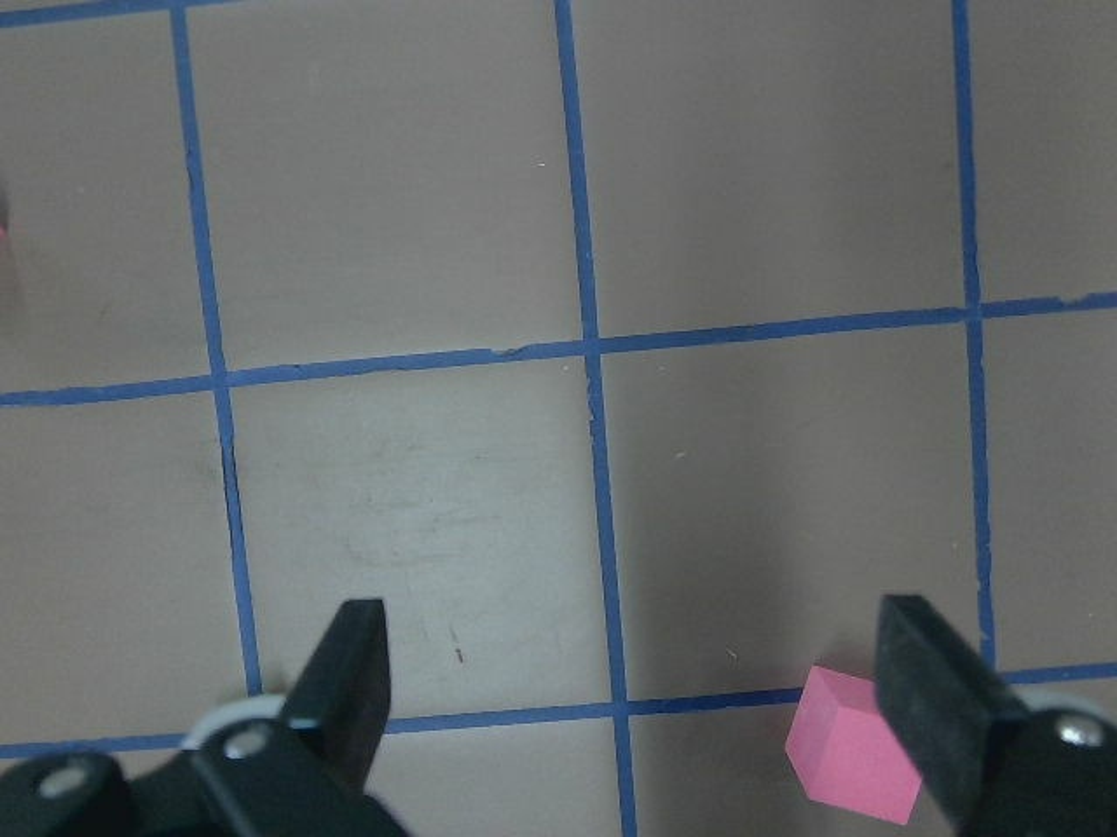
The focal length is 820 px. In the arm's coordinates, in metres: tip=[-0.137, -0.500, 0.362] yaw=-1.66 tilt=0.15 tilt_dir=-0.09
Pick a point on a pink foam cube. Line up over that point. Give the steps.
Pink foam cube: at (850, 766)
Going straight down, the gripper lands at: (604, 445)
Offset right in the image ~ 0.139 m
Offset up in the image ~ -0.185 m
Image right, in the arm's axes = (cos(yaw), sin(yaw)) = (cos(-1.66), sin(-1.66)) = (-0.089, -0.996)
Image up, in the arm's axes = (-sin(yaw), cos(yaw)) = (0.996, -0.089)
Move = offset right * image right + offset up * image up = 0.139 * (-0.089, -0.996) + (-0.185) * (0.996, -0.089) = (-0.197, -0.122) m
New position = tip + move = (-0.137, -0.500) + (-0.197, -0.122) = (-0.334, -0.622) m
Distance to move = sqrt((-0.197)**2 + (-0.122)**2) = 0.232 m
Already lined up (within 0.02 m)? 0.232 >= 0.02, so no
